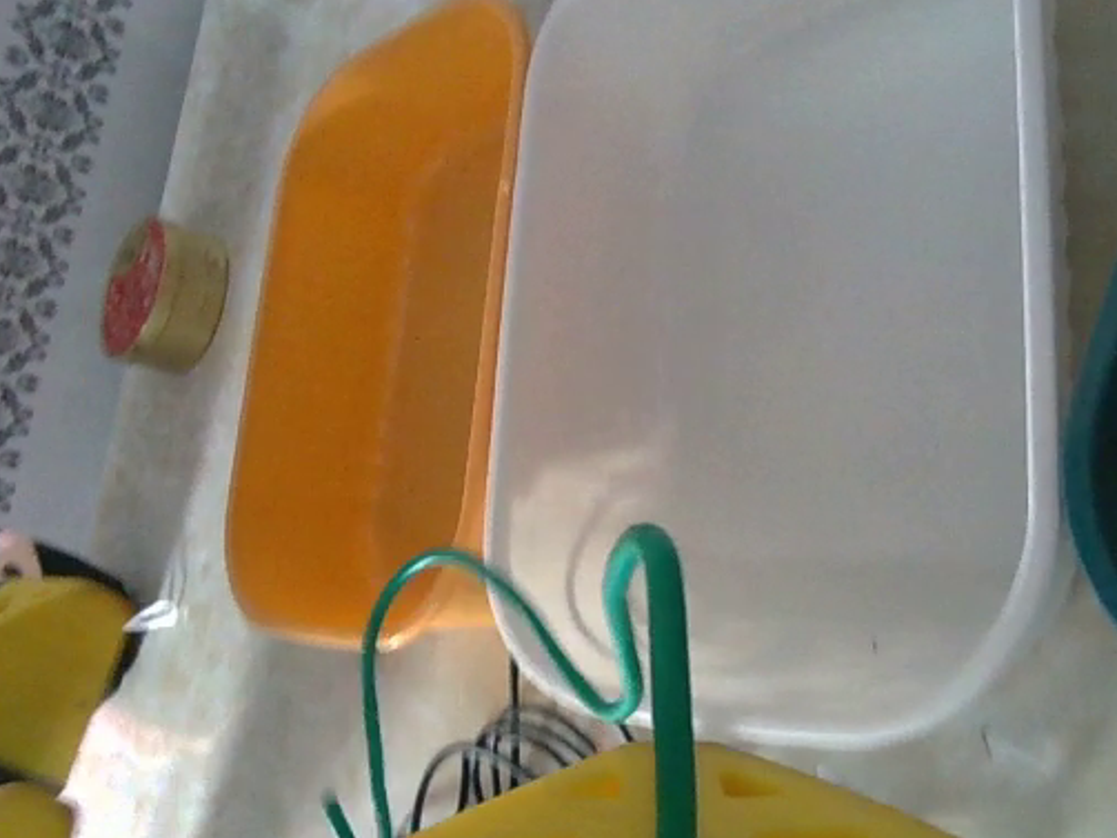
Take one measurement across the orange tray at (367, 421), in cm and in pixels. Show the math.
Physical span ≈ 24.4 cm
Edge pixels: (343, 646), (402, 29)
Span in the image = √((402 - 343)² + (646 - 29)²) = 620 px
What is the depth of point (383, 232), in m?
0.42
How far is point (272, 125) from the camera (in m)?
0.57
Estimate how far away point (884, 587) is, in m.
0.25
